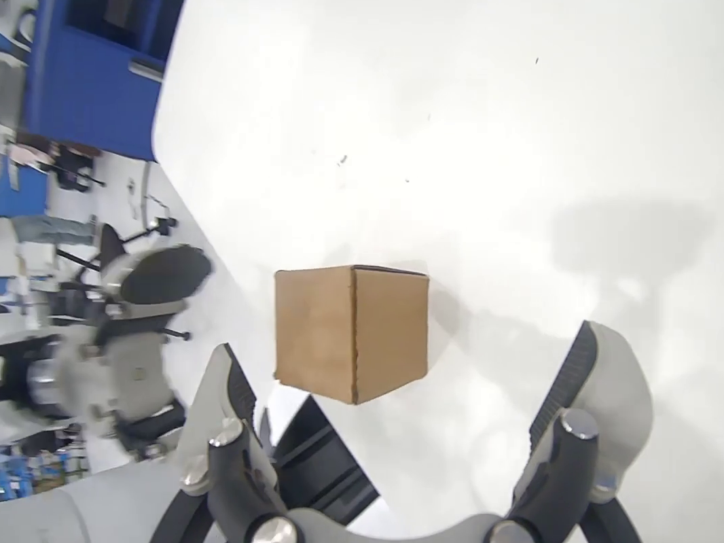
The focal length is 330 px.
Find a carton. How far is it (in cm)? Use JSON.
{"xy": [352, 334], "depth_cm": 18.6}
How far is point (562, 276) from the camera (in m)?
0.195
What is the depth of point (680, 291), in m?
0.163
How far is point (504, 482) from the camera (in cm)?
22.3
